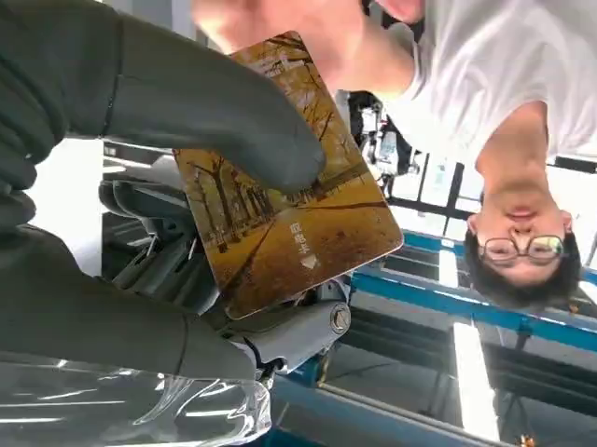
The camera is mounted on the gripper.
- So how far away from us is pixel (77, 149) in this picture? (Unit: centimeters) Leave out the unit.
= 348.3
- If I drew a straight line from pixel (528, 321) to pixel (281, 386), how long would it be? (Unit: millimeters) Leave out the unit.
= 3194
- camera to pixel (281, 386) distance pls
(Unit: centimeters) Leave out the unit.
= 241.8
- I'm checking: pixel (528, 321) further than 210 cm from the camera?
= yes
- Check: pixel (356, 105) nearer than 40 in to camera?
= no
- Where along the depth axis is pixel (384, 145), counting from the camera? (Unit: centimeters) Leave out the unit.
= 440.6
